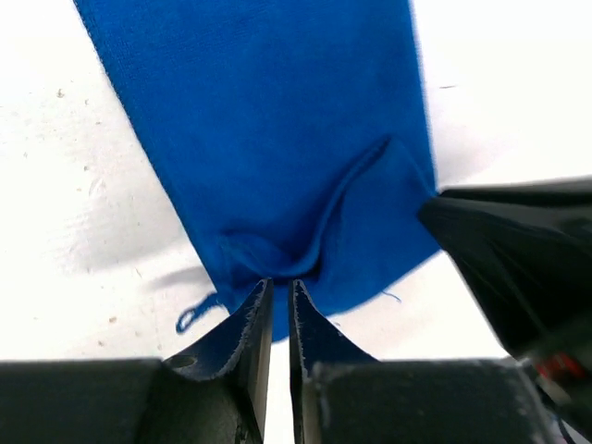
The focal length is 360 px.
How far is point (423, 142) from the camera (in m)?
0.212
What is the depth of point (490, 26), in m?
0.210
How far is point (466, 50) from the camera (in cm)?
21.0
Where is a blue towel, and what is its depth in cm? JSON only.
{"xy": [276, 113], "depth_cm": 17.6}
